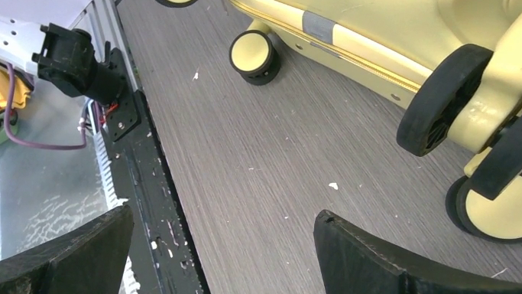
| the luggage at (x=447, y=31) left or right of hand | Right. |
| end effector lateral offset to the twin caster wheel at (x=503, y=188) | Right 11.6 cm. |
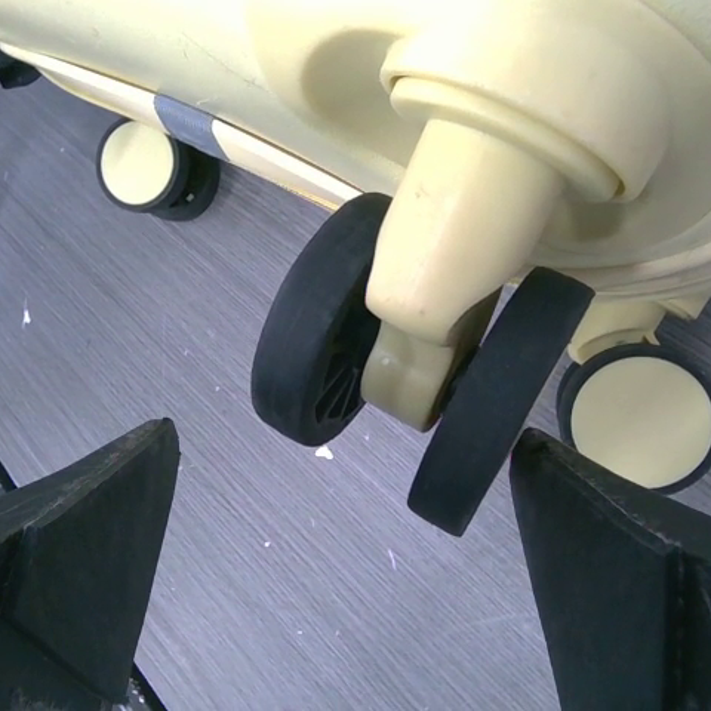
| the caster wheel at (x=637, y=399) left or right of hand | Right. |
